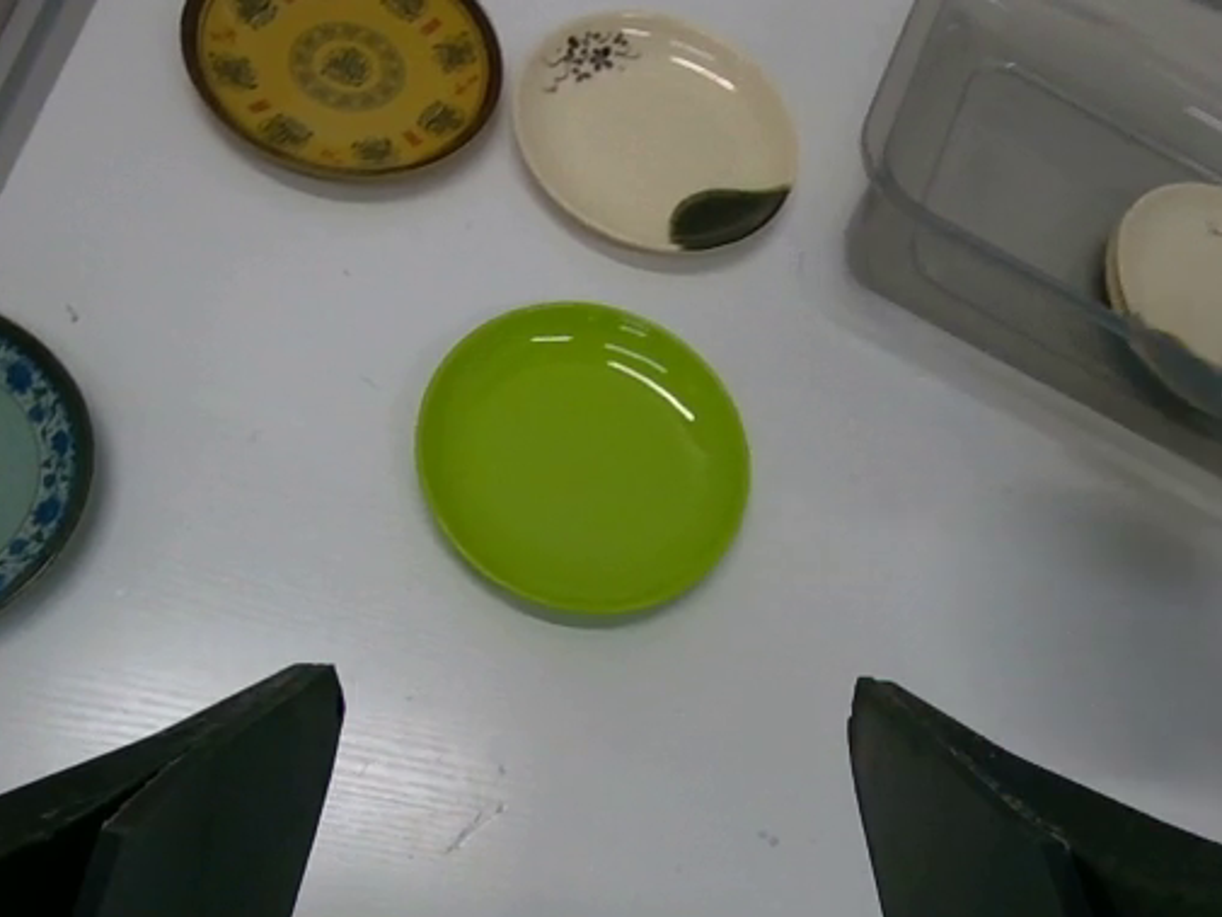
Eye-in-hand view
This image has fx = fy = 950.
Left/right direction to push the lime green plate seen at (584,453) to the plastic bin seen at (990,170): right.
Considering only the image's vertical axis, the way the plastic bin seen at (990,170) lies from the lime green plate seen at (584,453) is up.
